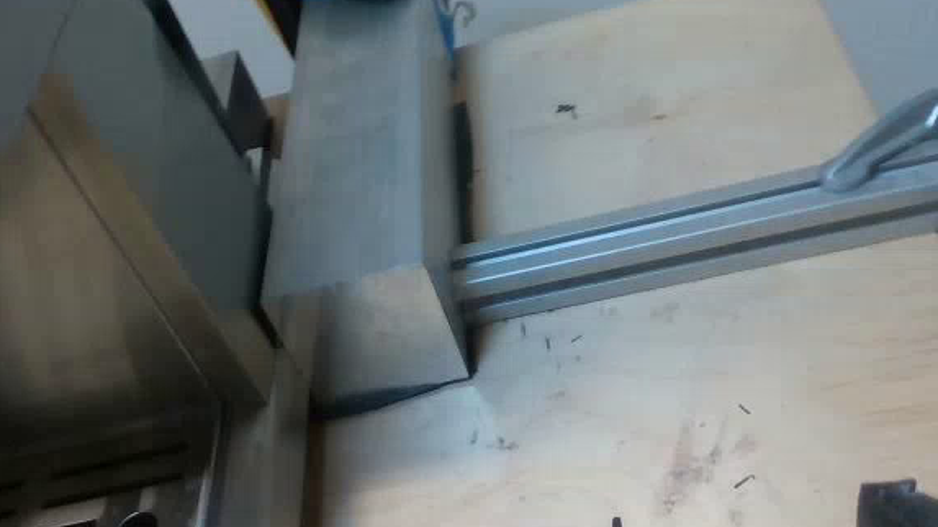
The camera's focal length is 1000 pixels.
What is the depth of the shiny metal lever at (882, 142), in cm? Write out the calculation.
Physical span ≈ 1.9 cm
Opposite edges: (872, 126), (893, 159)
Span in the image = sqrt((893 - 872)^2 + (159 - 126)^2) = 39 px
Depth = focal length * physical span / span in the image = 1000 * 1.9 / 39 = 48.7 cm
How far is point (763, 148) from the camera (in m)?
0.532
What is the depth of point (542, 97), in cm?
62.1
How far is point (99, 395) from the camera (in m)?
0.433
